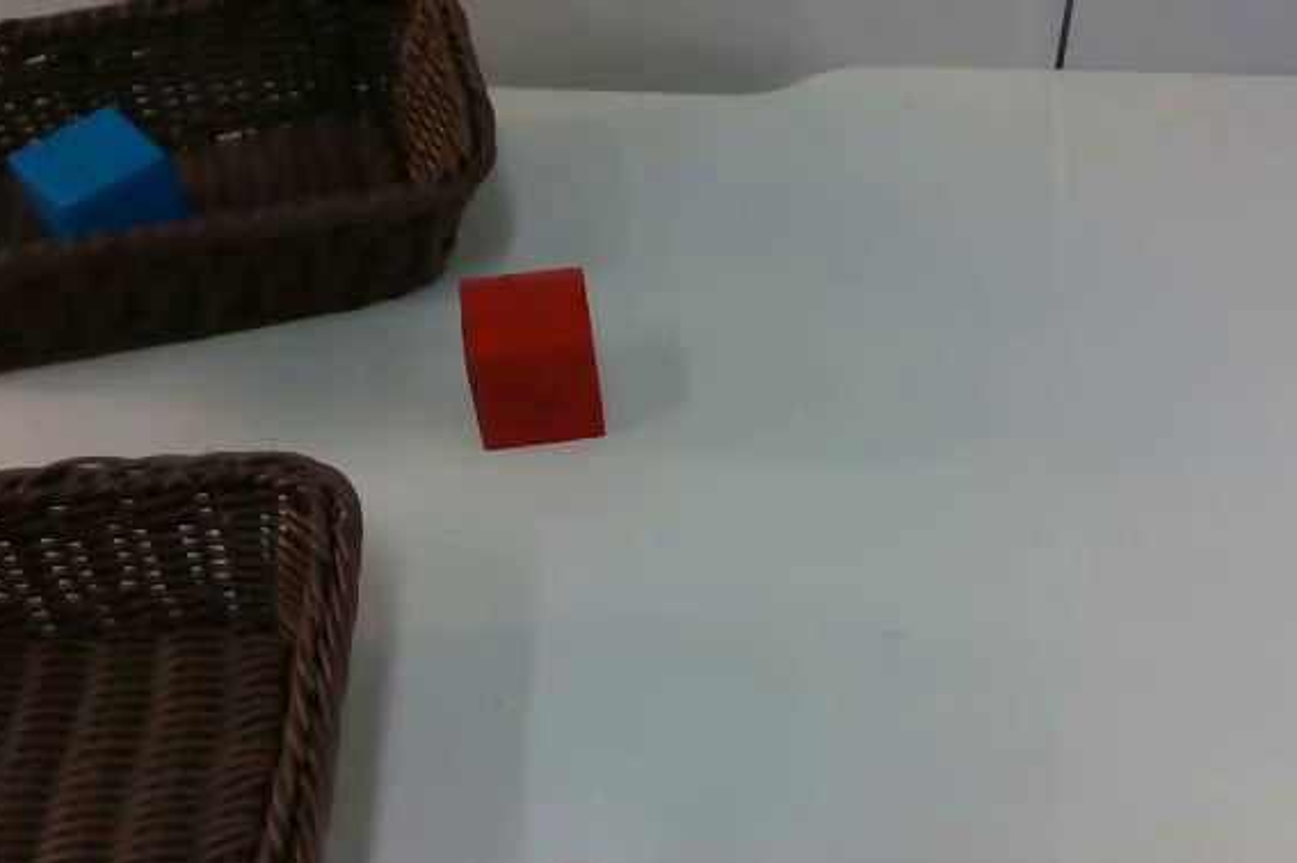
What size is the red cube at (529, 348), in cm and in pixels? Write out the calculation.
True span ≈ 6.6 cm
Edge pixels: (520, 275), (542, 443)
Span in the image = √((542 − 520)² + (443 − 275)²) = 169 px
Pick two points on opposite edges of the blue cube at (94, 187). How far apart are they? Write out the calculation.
True span ≈ 5.7 cm
Edge pixels: (39, 216), (163, 153)
Span in the image = √((163 − 39)² + (216 − 153)²) = 139 px
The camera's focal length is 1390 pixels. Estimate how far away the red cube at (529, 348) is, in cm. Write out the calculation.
Distance from the camera = focal length × true span / span in the image = 1390 × 6.6 / 169 = 54.3 cm
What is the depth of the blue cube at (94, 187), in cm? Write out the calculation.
Distance from the camera = focal length × true span / span in the image = 1390 × 5.7 / 139 = 57.0 cm
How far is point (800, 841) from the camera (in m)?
0.436
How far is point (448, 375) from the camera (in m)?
0.588
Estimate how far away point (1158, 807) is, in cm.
43.8
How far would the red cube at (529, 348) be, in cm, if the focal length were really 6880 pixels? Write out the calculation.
Distance from the camera = focal length × true span / span in the image = 6880 × 6.6 / 169 = 268.7 cm
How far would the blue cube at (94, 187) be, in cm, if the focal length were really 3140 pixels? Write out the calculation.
Distance from the camera = focal length × true span / span in the image = 3140 × 5.7 / 139 = 128.8 cm
